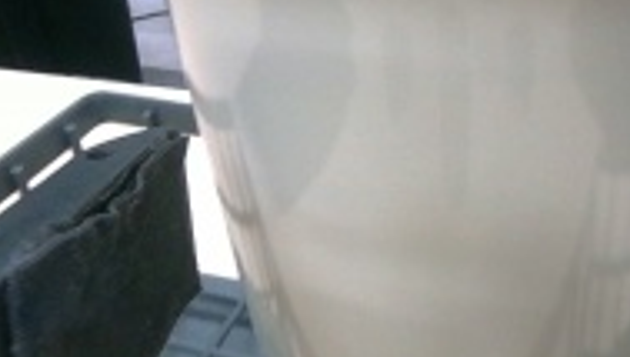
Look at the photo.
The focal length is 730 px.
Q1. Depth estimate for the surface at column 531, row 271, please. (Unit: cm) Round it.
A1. Looks like 10 centimetres.

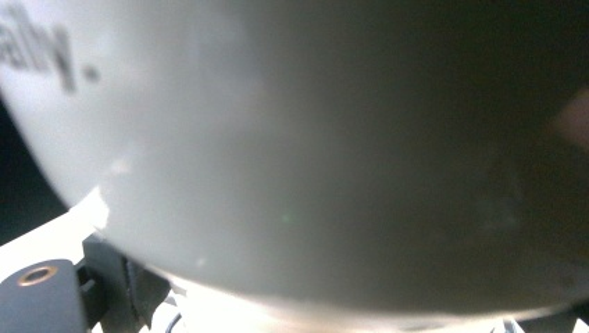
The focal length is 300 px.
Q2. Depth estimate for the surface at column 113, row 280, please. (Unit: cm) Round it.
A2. Looks like 7 centimetres.

